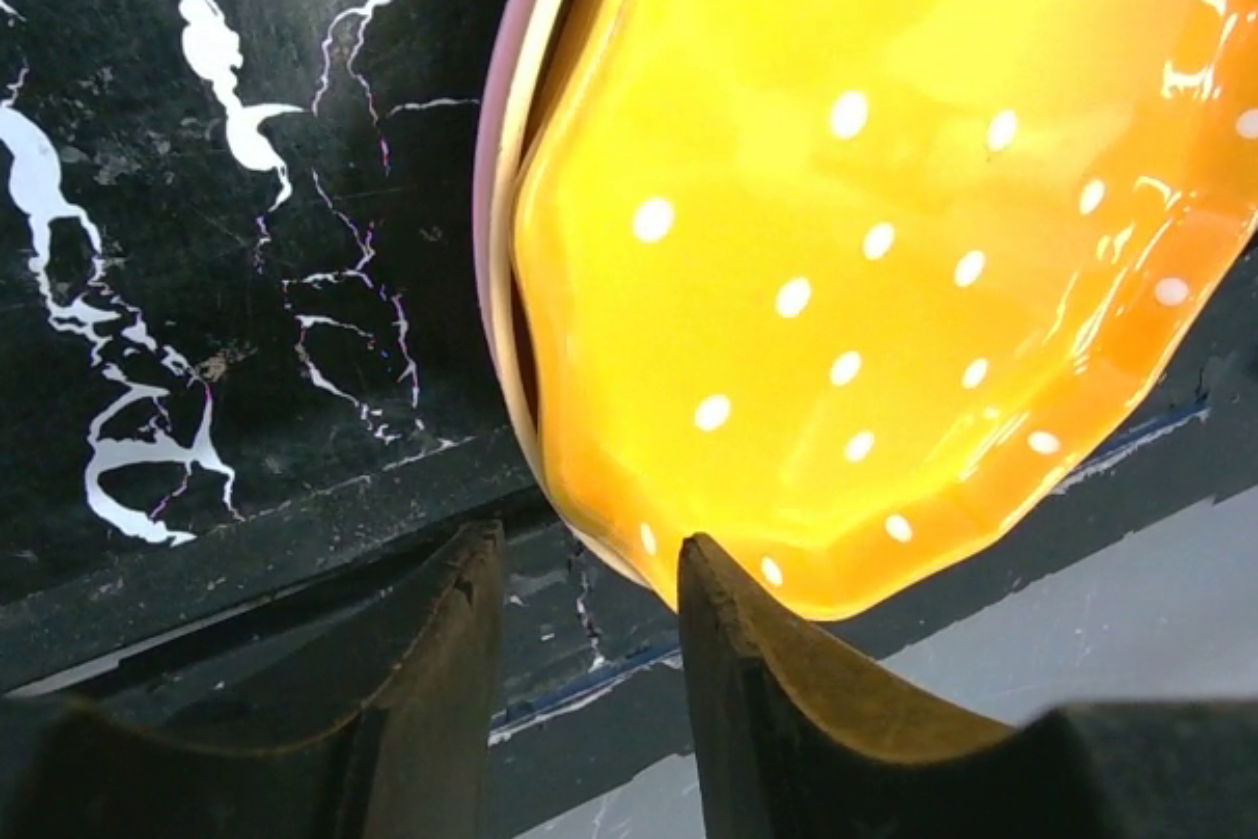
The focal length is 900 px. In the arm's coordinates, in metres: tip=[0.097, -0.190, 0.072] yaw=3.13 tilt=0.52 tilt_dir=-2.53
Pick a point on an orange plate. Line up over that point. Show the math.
Orange plate: at (899, 169)
Spot straight below the gripper: (567, 523)
Gap right in the image ≈ 0.077 m
Gap up in the image ≈ 0.047 m
Image right, in the arm's axes = (cos(yaw), sin(yaw)) = (cos(3.13), sin(3.13)) = (-1.000, 0.012)
Image up, in the arm's axes = (-sin(yaw), cos(yaw)) = (-0.012, -1.000)
Move = gap right * image right + gap up * image up = 0.077 * (-1.000, 0.012) + 0.047 * (-0.012, -1.000) = (-0.078, -0.046) m
New position = tip + move = (0.097, -0.190) + (-0.078, -0.046) = (0.019, -0.236) m
Distance to move = sqrt((-0.078)^2 + (-0.046)^2) = 0.091 m
Lined up before the move (within 0.02 m)? 0.091 >= 0.02, so no
